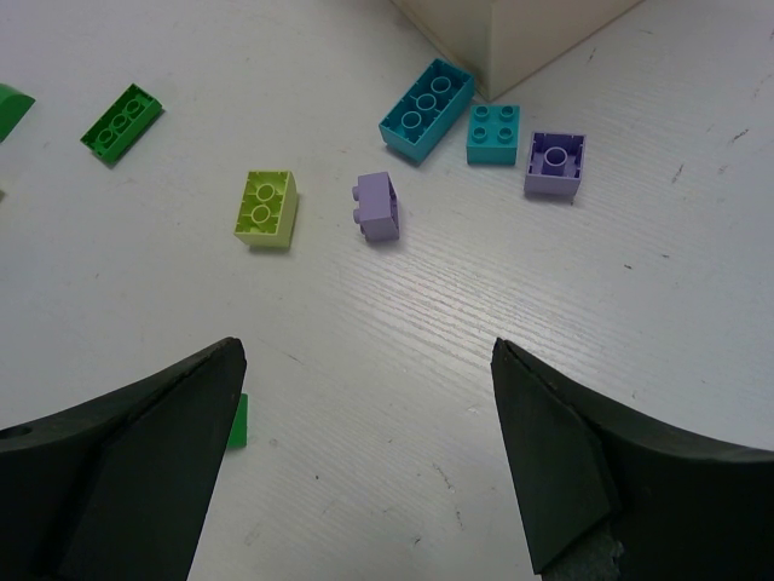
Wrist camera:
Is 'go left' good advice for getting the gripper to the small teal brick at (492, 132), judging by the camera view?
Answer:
no
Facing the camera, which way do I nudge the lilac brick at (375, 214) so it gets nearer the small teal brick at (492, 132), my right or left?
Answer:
left
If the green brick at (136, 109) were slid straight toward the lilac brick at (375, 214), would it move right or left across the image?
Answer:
right
